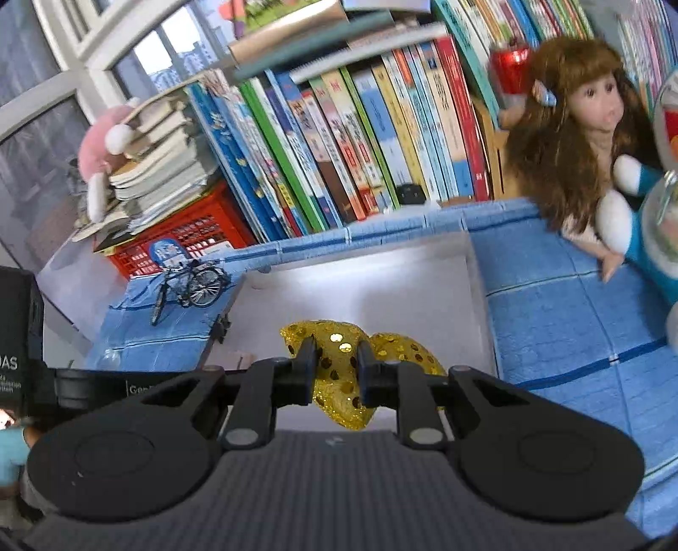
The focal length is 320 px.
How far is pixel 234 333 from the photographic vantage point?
371 millimetres

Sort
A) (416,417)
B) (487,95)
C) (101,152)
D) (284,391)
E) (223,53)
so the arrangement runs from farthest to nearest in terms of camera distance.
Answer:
(223,53)
(101,152)
(487,95)
(284,391)
(416,417)

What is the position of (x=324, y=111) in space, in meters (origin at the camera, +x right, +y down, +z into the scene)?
(-0.015, -0.210, 0.379)

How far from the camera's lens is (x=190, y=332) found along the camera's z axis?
0.420 meters

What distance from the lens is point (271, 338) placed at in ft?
1.138

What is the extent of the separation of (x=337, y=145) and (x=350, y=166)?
37 mm

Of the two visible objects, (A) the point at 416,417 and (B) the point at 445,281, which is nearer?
(A) the point at 416,417

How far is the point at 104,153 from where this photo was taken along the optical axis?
40.3cm

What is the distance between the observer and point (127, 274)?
600 millimetres

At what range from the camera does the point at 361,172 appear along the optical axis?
43.9cm

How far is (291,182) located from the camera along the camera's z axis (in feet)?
1.496

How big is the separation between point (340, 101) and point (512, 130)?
0.710 ft

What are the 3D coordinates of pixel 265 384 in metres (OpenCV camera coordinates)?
(-0.019, 0.030, 0.079)

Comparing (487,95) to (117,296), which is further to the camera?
(117,296)

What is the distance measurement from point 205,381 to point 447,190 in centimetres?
43.7

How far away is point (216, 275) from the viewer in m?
0.482

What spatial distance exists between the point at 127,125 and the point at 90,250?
321 millimetres

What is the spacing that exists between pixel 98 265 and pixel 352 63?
2.078 feet

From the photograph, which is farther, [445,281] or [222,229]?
[222,229]

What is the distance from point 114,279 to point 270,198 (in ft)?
1.456

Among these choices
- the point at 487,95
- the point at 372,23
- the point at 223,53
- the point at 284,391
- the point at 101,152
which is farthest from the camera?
the point at 223,53

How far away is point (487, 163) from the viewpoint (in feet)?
1.197

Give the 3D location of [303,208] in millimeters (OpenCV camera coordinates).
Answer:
(-50, -96, 481)
